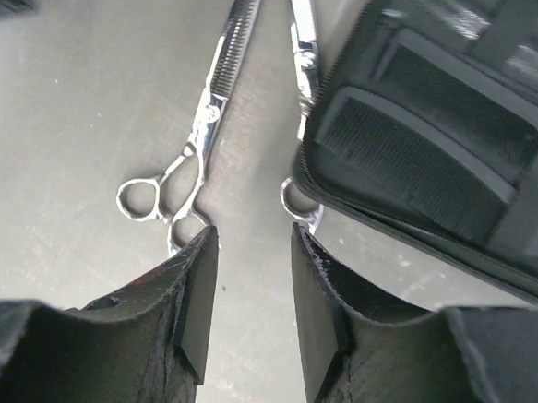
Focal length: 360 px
Q1. how far left or right do the fingers have to go to be in line with the black comb at pixel 412,158
Use cm.
A1. right by 7.2

Q2. Lateral shift needed to align the end effector with the plain scissors at pixel 301,38? Use cm.
A2. right by 2.1

Q3. How far is the toothed scissors at pixel 204,122 beyond where the jaws currently end, along the gripper axis? Use cm. Digits only.
A3. 6.6

Q4. Camera view: the toothed scissors at pixel 204,122 left or right of the gripper?
A4. left

Q5. Is the gripper going to be short of the plain scissors at pixel 301,38 even after moving 5 cm in the direction it points?
A5. yes

